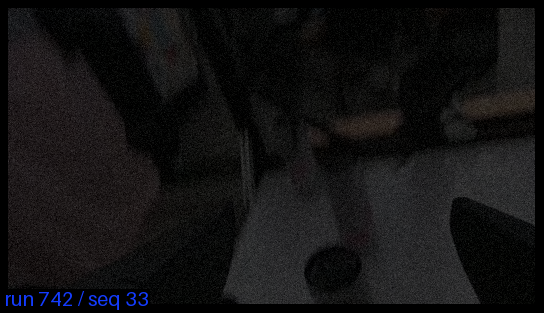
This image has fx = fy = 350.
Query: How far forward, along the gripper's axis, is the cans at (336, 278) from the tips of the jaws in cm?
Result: 15.4 cm.
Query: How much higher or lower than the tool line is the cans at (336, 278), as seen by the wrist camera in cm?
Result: 15.0 cm down.
